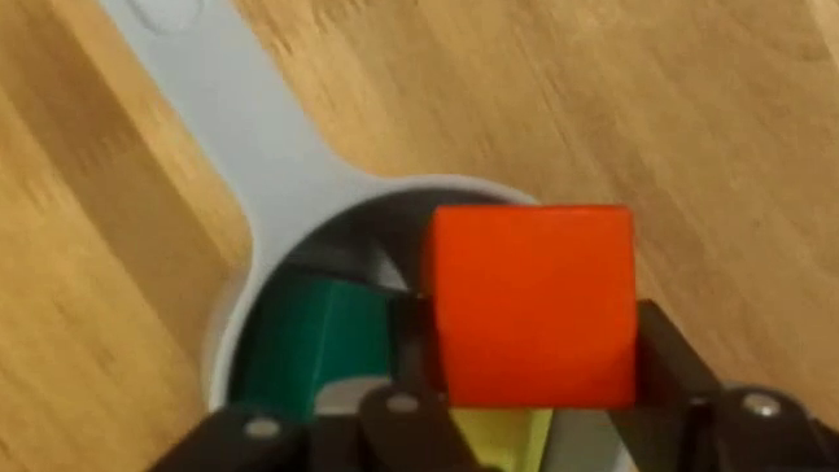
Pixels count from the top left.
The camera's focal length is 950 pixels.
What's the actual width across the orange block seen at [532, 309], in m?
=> Approximately 0.032 m
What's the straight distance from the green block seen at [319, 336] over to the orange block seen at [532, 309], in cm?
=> Approximately 4.4 cm
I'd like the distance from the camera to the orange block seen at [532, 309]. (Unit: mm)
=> Approximately 149 mm
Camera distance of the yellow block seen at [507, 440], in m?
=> Approximately 0.178 m
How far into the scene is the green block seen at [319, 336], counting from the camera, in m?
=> Approximately 0.175 m
